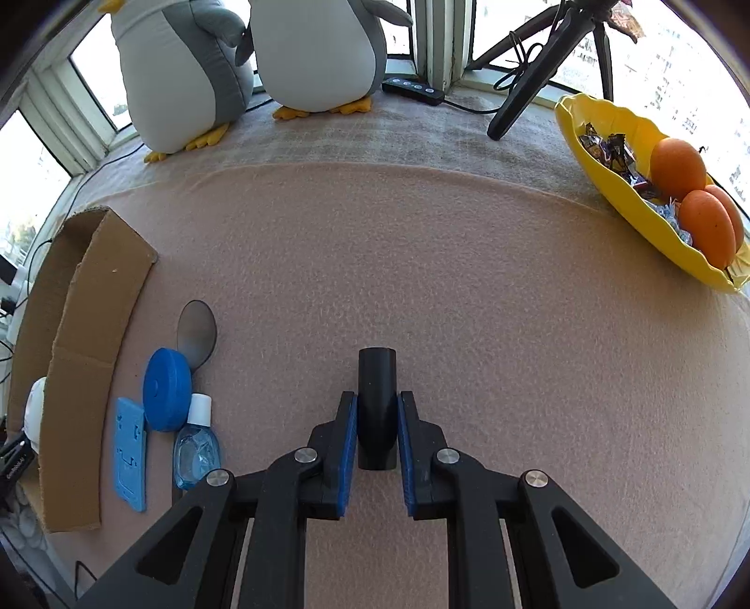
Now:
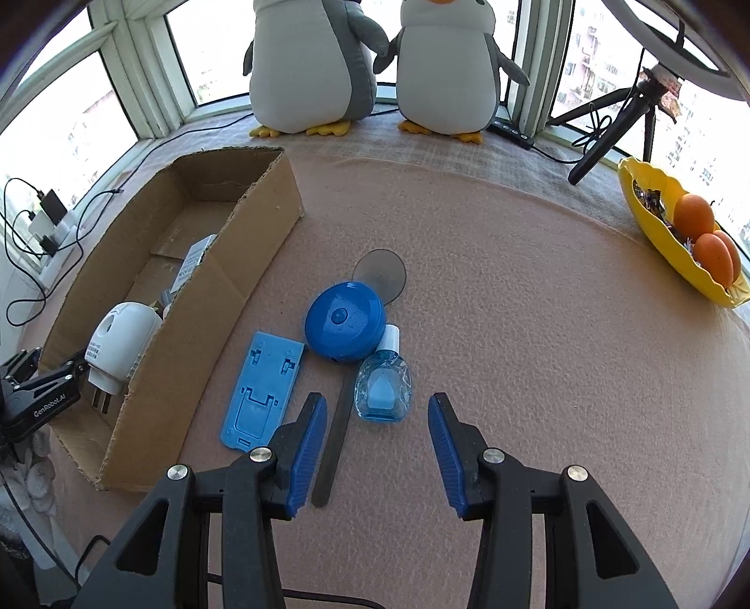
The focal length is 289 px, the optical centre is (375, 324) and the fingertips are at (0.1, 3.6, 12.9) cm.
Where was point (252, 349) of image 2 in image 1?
[117, 414]
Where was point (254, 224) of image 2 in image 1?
[92, 301]
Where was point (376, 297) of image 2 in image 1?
[183, 364]
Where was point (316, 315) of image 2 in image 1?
[144, 385]
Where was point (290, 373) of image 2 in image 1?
[139, 438]
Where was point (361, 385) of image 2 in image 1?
[176, 457]
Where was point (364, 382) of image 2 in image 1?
[177, 455]
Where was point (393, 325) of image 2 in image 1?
[200, 393]
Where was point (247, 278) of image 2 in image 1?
[105, 347]
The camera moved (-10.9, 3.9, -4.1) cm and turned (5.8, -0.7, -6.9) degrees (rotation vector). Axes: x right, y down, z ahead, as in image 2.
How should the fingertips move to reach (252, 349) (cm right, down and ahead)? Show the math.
Same point in image 1: (117, 414)
Lens distortion: too large to triangulate
Depth by eye ≈ 17.1 cm
Right of the camera ≈ -7.8 cm
Down from the camera ≈ 1.6 cm
Offset = (right, down, depth) − fingertips = (-7.8, 1.6, 17.1) − (0.1, 3.6, 12.9) = (-7.9, -2.0, 4.2) cm
Would the fingertips close on that exact spot? no
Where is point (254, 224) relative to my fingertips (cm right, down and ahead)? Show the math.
Same point in image 1: (92, 301)
Lens distortion: too large to triangulate
Depth by eye ≈ 16.9 cm
Right of the camera ≈ -7.9 cm
Down from the camera ≈ -6.6 cm
Offset = (right, down, depth) − fingertips = (-7.9, -6.6, 16.9) − (0.1, 3.6, 12.9) = (-8.0, -10.2, 4.0) cm
Would the fingertips close on that exact spot? no
